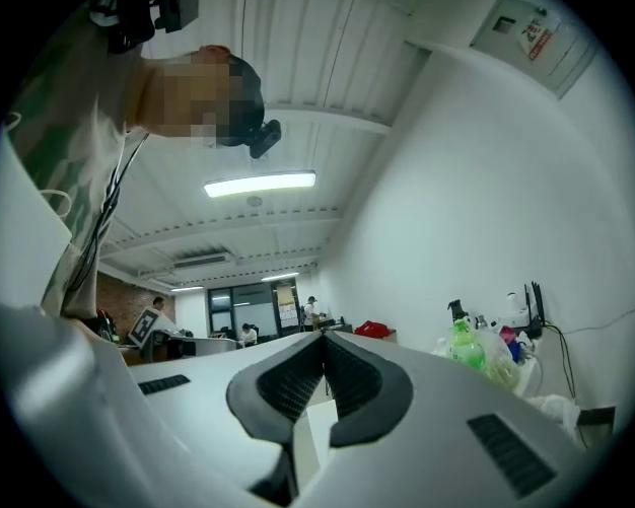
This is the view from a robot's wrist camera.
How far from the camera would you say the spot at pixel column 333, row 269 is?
Around 375 cm
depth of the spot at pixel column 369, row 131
Around 142 cm
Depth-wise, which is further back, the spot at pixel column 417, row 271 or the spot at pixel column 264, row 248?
The spot at pixel column 264, row 248
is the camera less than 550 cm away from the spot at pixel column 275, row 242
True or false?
True
